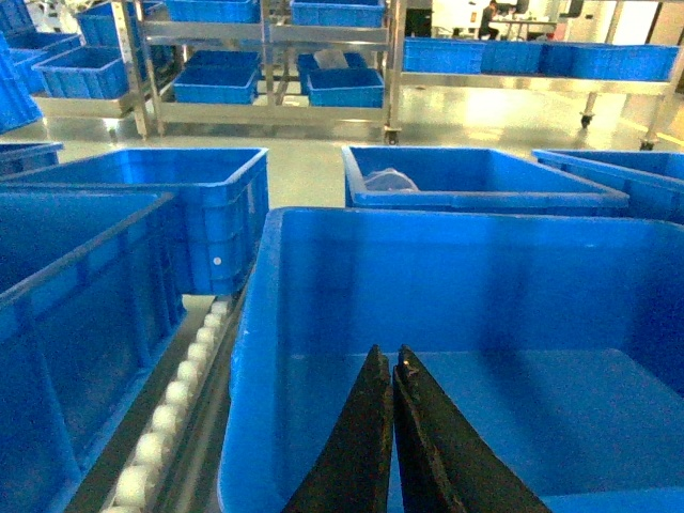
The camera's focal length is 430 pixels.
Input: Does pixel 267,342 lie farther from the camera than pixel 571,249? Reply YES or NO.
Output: NO
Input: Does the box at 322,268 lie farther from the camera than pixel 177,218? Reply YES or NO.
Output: NO
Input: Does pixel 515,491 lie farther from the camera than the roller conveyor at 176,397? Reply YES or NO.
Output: NO
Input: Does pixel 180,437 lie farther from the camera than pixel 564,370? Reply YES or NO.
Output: NO
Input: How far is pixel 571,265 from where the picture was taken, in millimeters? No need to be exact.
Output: 457
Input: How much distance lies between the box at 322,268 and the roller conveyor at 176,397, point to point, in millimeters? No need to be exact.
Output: 198
